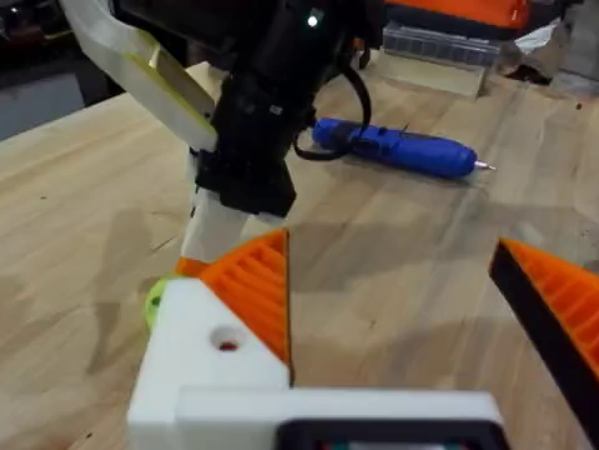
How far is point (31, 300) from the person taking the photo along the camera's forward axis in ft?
1.228

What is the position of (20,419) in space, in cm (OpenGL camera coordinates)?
(-18.4, -12.8, -29.3)

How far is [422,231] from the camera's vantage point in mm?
486

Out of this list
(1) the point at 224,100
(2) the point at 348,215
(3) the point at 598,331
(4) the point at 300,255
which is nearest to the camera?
(3) the point at 598,331

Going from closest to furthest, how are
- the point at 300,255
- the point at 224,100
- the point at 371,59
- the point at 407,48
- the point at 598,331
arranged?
the point at 598,331
the point at 224,100
the point at 300,255
the point at 407,48
the point at 371,59

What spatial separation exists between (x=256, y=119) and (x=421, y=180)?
34.7cm

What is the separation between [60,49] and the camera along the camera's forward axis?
1454mm

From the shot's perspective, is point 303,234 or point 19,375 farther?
point 303,234

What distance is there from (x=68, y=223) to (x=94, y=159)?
132 millimetres

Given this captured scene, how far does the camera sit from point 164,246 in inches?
17.29

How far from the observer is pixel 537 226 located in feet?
1.657

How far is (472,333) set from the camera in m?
0.379

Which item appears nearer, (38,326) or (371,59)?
(38,326)

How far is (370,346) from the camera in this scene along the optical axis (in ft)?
1.183

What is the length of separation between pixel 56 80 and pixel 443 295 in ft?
4.931

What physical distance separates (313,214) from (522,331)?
0.750 ft

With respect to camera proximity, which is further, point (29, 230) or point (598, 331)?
point (29, 230)

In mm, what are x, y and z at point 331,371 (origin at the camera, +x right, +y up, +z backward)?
(24, -110, -340)

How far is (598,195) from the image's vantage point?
0.566 m

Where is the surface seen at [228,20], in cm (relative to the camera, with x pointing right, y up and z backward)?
(-3.8, 11.1, -24.7)

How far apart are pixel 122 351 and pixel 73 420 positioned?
2.28 inches

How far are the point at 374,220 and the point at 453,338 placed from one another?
6.42 inches

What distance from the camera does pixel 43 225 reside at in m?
0.454
